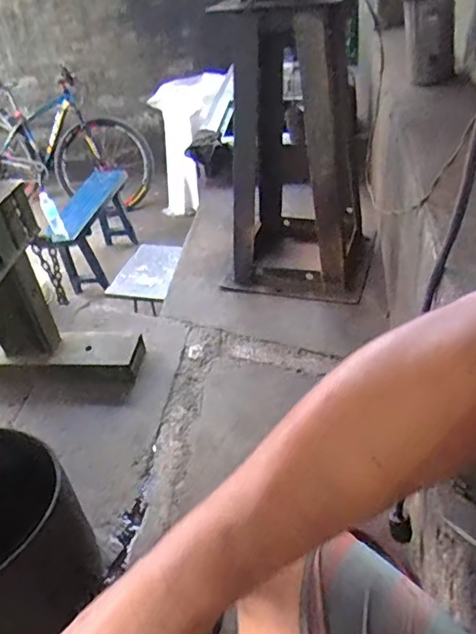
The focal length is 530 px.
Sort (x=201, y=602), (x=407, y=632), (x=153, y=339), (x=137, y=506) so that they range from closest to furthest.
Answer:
(x=201, y=602), (x=407, y=632), (x=137, y=506), (x=153, y=339)

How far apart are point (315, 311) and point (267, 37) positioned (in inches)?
28.44

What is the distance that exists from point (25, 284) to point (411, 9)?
1151 millimetres

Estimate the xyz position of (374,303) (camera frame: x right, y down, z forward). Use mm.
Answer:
(404, -41, 1574)

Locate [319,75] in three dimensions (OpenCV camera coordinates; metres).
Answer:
(0.203, -0.599, 1.301)

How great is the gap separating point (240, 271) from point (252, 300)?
0.111 meters

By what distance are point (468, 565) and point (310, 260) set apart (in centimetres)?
105.5

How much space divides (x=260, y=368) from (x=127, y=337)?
371 mm

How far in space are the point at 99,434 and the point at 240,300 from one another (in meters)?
0.598

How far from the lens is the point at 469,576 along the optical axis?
71.4 centimetres

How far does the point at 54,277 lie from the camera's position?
1.257 metres

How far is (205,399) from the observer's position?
128.7 centimetres

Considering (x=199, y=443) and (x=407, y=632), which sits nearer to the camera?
(x=407, y=632)

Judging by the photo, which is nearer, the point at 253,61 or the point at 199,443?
the point at 199,443

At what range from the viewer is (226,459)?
45.33 inches

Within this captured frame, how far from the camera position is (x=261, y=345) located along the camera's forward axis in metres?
1.406

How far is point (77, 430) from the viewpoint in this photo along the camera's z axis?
125.0 centimetres

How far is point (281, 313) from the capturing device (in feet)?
5.059

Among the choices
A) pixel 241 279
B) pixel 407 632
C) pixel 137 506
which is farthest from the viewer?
pixel 241 279

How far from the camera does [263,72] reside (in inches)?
57.48

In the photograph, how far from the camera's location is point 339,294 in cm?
158.6

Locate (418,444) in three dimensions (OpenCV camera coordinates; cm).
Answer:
(9.6, 6.8, 28.6)

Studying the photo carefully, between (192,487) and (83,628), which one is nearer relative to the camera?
(83,628)
